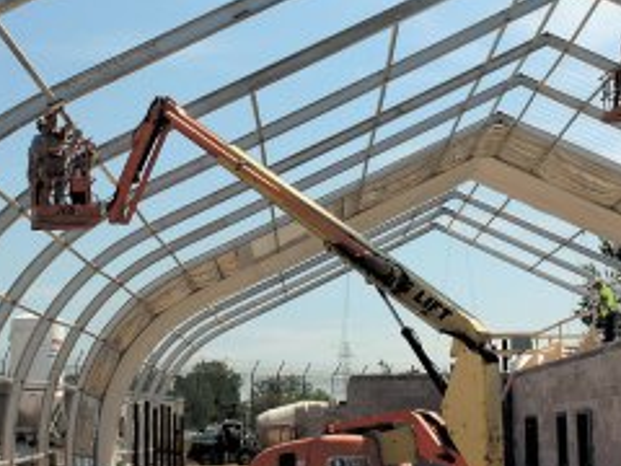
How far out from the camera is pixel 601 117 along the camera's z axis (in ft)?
72.7

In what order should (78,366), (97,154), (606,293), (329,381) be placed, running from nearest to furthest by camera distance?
(97,154)
(606,293)
(78,366)
(329,381)

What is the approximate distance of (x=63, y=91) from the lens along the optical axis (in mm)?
15845

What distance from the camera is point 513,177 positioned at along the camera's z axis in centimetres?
2939

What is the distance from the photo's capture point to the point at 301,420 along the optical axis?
148 feet

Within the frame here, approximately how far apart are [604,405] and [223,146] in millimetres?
7675

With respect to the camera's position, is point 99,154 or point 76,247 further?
point 76,247

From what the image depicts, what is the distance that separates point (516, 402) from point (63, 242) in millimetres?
13467

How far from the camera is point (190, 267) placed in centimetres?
2935

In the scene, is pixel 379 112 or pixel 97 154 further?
pixel 379 112

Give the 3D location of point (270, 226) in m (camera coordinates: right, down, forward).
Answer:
(-0.85, -0.14, 26.78)

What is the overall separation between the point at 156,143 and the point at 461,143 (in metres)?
11.3

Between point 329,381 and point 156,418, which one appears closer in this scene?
point 156,418

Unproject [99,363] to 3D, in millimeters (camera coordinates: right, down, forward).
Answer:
(-5774, 3569, 34975)

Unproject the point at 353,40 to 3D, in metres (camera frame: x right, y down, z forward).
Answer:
(0.58, -2.62, 17.35)

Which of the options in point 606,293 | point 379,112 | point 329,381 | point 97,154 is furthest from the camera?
point 329,381

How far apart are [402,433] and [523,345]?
55.3 ft

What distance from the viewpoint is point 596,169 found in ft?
89.2

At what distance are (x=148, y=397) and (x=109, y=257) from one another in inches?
687

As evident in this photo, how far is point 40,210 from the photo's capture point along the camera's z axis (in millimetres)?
15968

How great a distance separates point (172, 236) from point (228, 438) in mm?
33602

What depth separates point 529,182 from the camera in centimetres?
2934

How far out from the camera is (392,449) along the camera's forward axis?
57.9 feet
